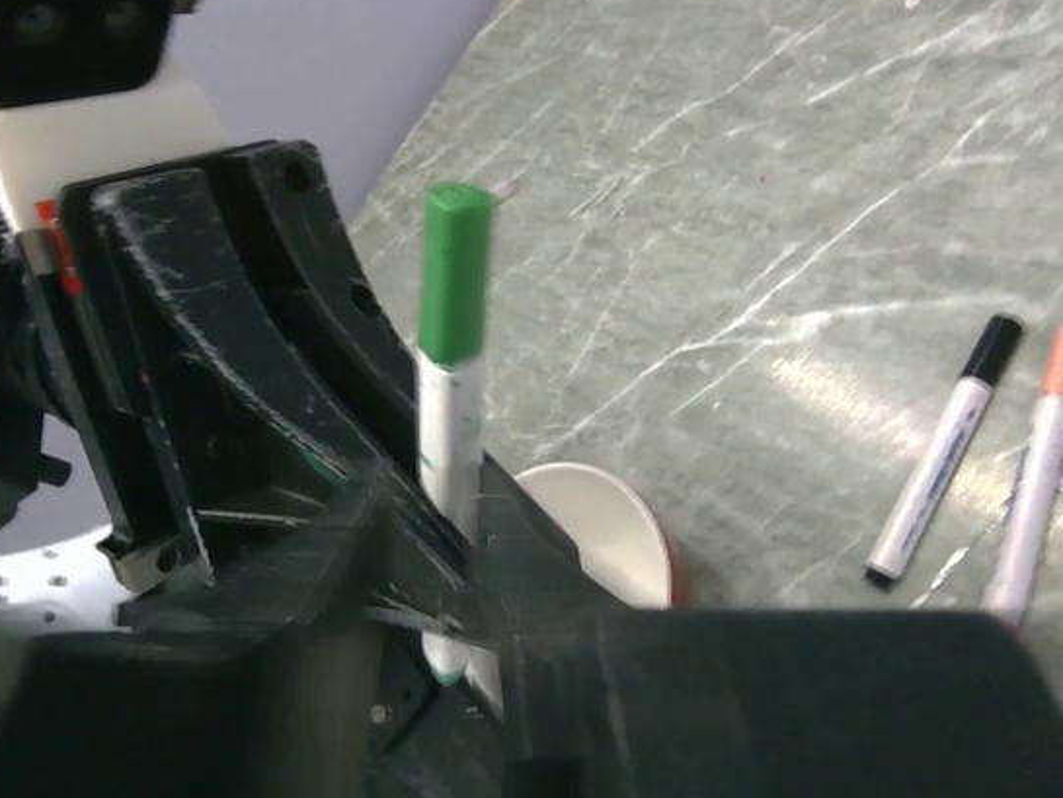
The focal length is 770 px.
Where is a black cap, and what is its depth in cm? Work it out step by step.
Location: (999, 338)
Endpoints: (978, 380), (1011, 318)
Span in pixels = sqrt((1011 - 978)^2 + (380 - 318)^2) = 70 px
Actual span: about 2.9 cm
Distance = focal length * actual span / span in pixels = 770 * 2.9 / 70 = 31.9 cm
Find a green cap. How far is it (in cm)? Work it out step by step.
Location: (459, 207)
Endpoints: (452, 364), (462, 185)
Span in pixels = sqrt((462 - 452)^2 + (364 - 185)^2) = 179 px
Actual span: about 3.1 cm
Distance = focal length * actual span / span in pixels = 770 * 3.1 / 179 = 13.3 cm
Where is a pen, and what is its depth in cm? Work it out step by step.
Location: (931, 478)
Endpoints: (876, 587), (1010, 318)
Span in pixels = sqrt((1010 - 876)^2 + (587 - 318)^2) = 301 px
Actual span: about 12.3 cm
Distance = focal length * actual span / span in pixels = 770 * 12.3 / 301 = 31.5 cm
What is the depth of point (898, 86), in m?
0.382
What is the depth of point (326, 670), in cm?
9.8
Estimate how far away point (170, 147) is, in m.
0.180
